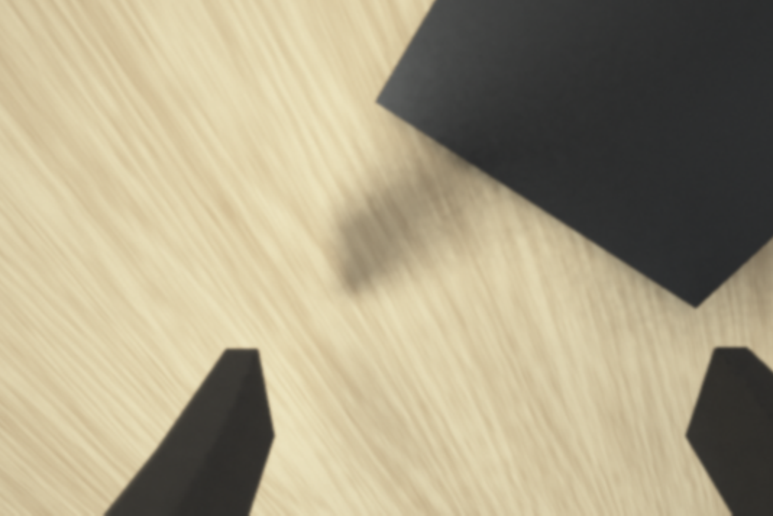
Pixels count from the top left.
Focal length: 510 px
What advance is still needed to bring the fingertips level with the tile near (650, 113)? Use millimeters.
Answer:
~30 mm
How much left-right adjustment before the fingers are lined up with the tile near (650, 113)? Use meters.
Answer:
Right 0.031 m
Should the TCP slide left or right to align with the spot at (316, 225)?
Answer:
Left
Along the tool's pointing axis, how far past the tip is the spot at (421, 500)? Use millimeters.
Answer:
~35 mm
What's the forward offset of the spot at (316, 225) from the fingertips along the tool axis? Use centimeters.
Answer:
~3.5 cm
